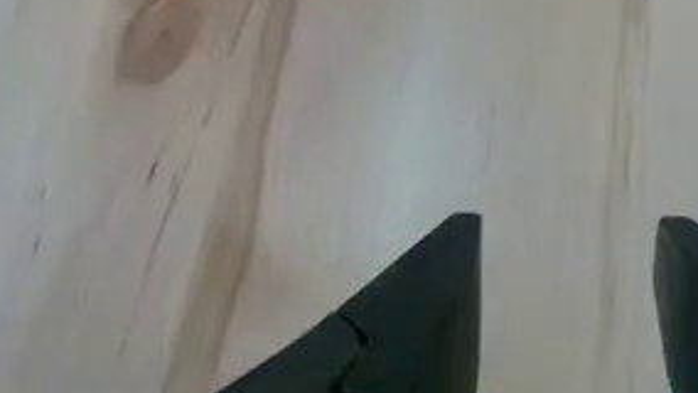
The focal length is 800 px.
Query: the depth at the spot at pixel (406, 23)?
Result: 19.7cm.
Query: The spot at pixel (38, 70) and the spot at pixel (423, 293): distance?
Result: 14.6cm.
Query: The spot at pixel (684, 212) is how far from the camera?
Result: 17.8cm.
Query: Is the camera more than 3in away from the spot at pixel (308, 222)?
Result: Yes.
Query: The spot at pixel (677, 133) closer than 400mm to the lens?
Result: Yes.
